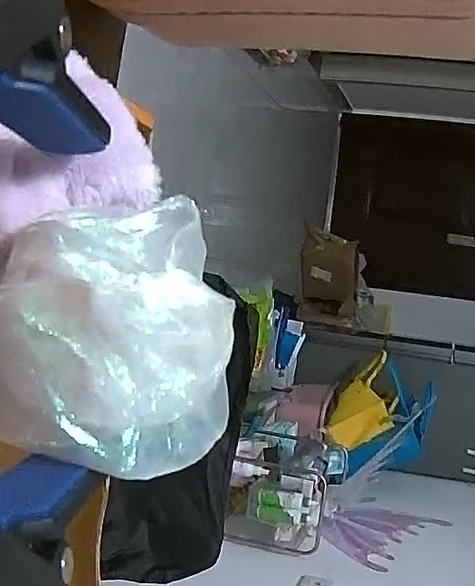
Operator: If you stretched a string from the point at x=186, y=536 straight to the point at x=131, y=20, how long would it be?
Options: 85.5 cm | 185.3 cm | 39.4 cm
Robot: 85.5 cm
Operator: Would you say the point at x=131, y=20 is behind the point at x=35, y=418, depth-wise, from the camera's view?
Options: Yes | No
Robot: Yes
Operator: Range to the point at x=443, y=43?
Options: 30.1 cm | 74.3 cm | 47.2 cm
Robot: 30.1 cm
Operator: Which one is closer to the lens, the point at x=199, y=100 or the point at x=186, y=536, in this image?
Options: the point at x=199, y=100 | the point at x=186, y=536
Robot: the point at x=186, y=536
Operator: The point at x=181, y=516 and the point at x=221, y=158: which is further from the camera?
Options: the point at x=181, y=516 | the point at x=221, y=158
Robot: the point at x=221, y=158
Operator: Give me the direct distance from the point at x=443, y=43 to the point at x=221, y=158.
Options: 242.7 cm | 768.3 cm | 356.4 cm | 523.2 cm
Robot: 242.7 cm
